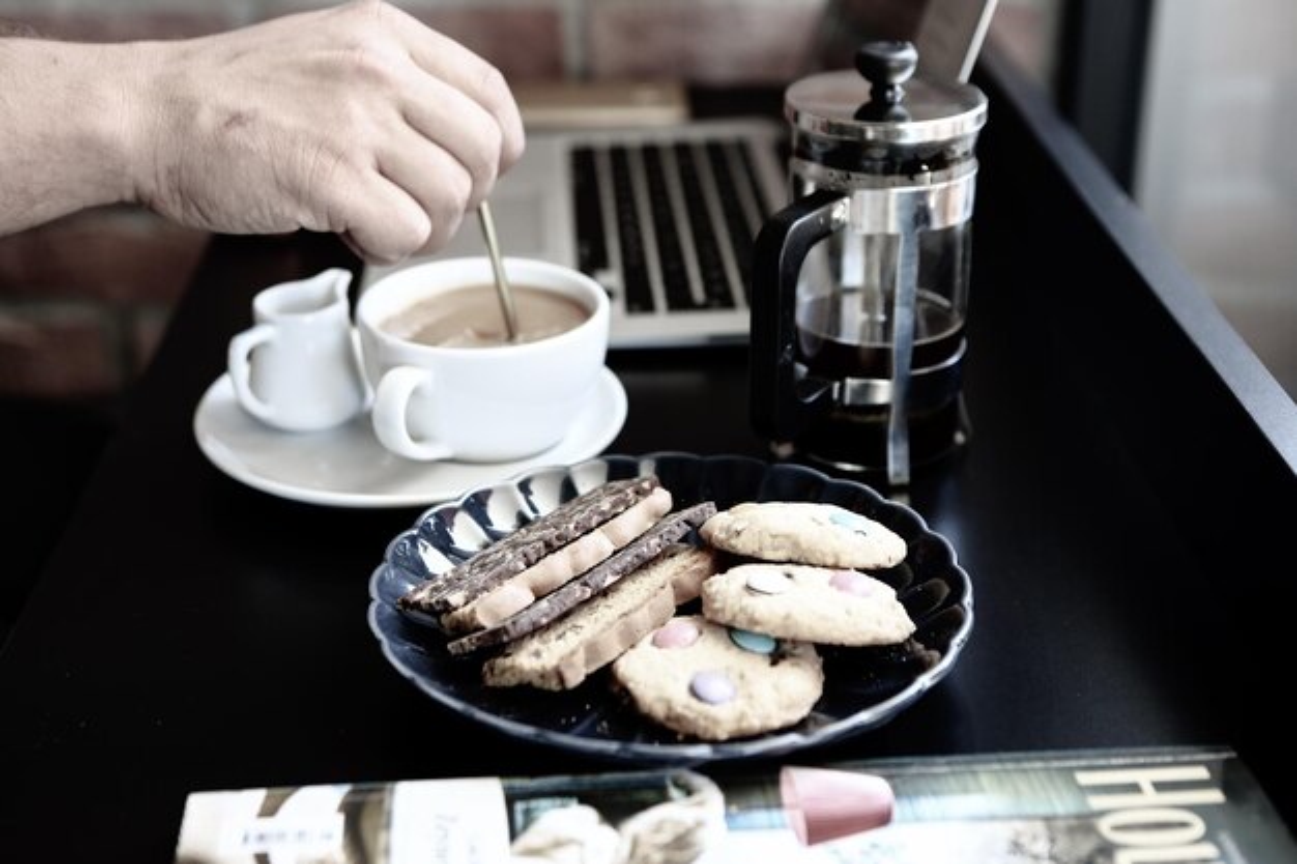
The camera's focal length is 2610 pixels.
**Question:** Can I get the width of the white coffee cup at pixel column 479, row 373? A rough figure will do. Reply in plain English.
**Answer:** It's about 100 mm across.

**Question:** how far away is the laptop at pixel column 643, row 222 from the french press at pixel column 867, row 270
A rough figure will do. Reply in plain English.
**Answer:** That's roughly 248 mm.

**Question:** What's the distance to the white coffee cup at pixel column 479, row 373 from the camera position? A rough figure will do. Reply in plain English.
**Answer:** I'd estimate 1071 mm.

